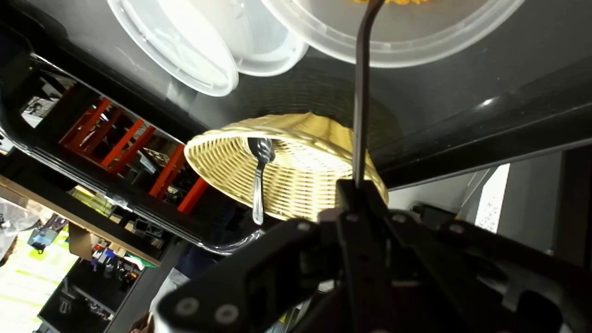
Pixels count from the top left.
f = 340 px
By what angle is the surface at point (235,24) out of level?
17°
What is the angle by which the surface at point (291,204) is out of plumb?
30°
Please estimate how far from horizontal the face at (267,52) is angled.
18°
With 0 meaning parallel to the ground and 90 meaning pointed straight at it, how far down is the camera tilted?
27°
